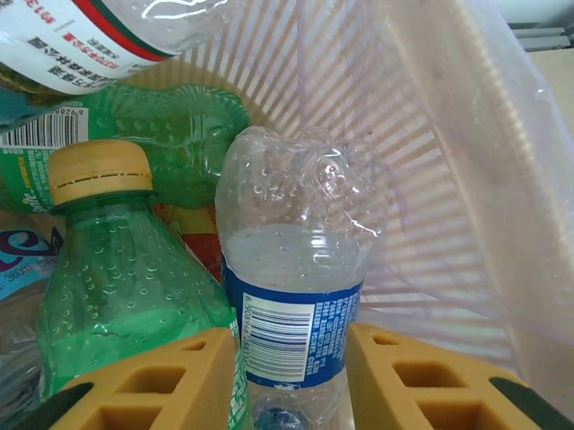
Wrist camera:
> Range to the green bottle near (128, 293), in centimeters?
That's 9.2 cm.
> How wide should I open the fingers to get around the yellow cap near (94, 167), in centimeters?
1.5 cm
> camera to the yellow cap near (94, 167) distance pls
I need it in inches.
3.9 in, roughly.
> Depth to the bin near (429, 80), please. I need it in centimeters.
Looks like 8.8 cm.
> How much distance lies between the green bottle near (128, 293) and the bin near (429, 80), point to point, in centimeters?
Straight line: 9.6 cm.
